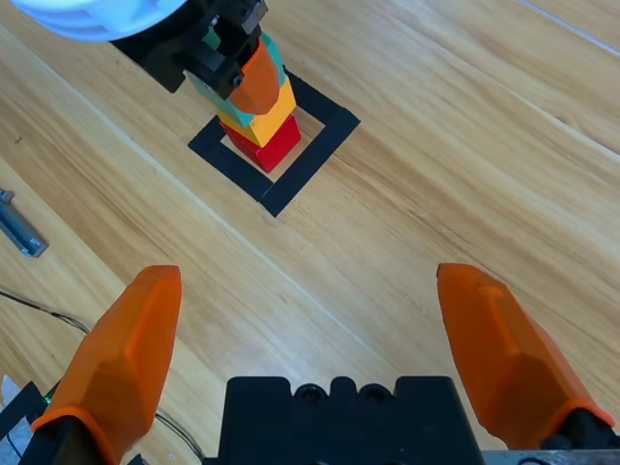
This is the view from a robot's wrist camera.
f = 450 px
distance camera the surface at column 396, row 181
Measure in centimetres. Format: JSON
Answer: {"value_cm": 34.2}
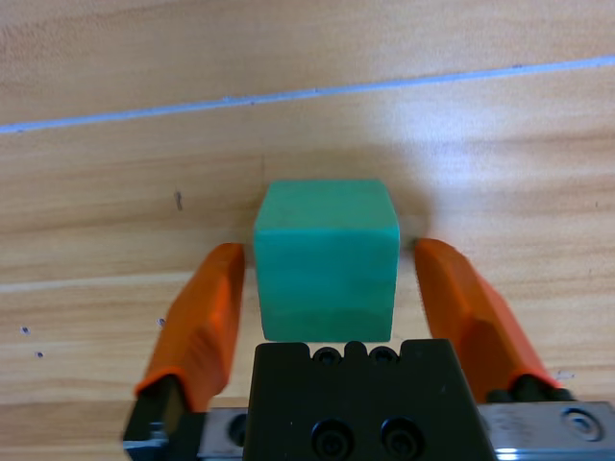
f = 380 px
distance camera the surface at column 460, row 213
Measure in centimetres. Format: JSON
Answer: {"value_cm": 14.2}
